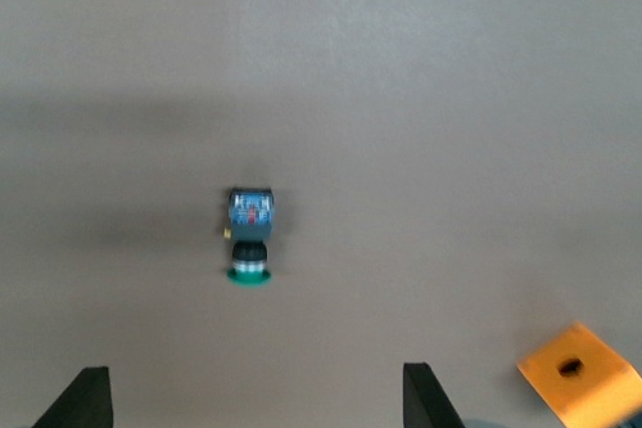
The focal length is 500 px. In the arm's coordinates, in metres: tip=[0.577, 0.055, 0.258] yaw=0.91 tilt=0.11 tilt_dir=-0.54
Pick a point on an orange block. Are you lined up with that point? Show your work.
Orange block: at (583, 384)
Spot straight below the gripper: (269, 200)
Gap right in the image ≈ 0.258 m
Gap up in the image ≈ -0.154 m
Image right, in the arm's axes = (cos(yaw), sin(yaw)) = (cos(0.91), sin(0.91)) = (0.614, 0.790)
Image up, in the arm's axes = (-sin(yaw), cos(yaw)) = (-0.790, 0.614)
Move = gap right × image right + gap up × image up = 0.258 × (0.614, 0.790) + (-0.154) × (-0.790, 0.614) = (0.280, 0.109) m
Goal = tip + move = (0.577, 0.055) + (0.280, 0.109) = (0.857, 0.164) m
Length of the move = √(0.280² + 0.109²) = 0.300 m
Lined up (within 0.02 m)? 0.300 ≥ 0.02, so no
